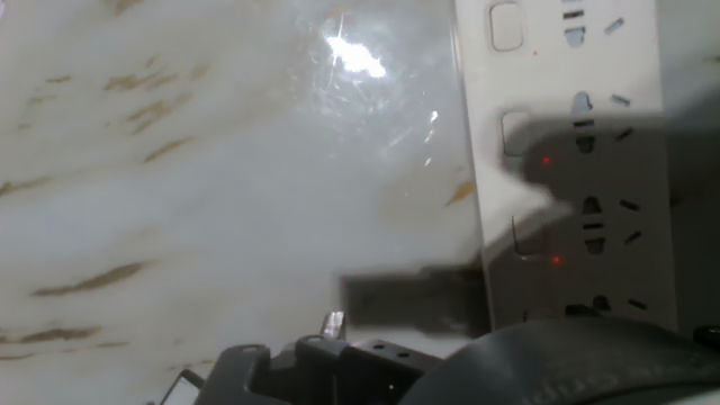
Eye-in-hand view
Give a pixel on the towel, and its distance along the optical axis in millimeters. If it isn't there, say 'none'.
none
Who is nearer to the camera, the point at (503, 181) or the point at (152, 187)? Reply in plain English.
Should be the point at (503, 181).
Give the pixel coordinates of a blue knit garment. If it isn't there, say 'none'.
none
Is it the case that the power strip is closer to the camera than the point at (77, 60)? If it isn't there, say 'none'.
yes
